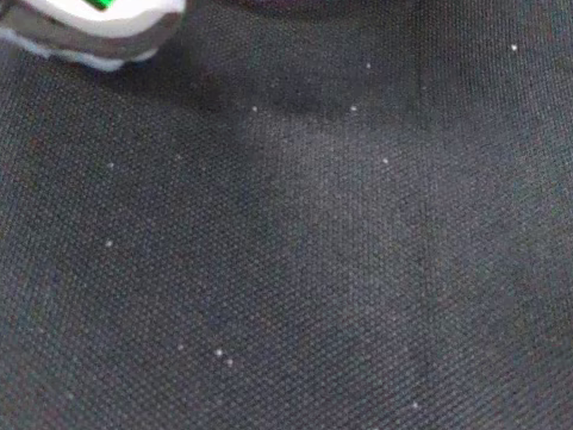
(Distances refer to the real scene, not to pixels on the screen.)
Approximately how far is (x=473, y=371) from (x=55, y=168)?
0.064 metres

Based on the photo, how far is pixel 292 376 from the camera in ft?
0.302

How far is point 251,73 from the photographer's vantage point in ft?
0.394

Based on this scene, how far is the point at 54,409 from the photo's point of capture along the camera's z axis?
0.087m

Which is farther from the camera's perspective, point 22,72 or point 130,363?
point 22,72

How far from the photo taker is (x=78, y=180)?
0.105 m

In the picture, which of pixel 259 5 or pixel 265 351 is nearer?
pixel 265 351

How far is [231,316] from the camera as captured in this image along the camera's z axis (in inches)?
3.77

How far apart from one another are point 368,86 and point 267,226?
33 millimetres

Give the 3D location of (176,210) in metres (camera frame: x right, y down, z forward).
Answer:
(-0.016, -0.001, 0.104)

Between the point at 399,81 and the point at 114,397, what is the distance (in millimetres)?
69

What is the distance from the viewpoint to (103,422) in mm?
86

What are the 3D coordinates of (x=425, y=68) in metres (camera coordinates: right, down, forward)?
(0.024, -0.025, 0.125)

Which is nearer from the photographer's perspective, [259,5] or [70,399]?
[70,399]

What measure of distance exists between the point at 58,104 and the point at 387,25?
0.192 ft

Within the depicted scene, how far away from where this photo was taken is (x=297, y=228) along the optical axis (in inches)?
4.11

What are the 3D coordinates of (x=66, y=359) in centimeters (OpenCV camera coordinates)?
(-2.7, 1.8, 9.0)

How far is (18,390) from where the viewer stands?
8.7 centimetres

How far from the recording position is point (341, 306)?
98 millimetres

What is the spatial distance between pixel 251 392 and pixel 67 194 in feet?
0.126
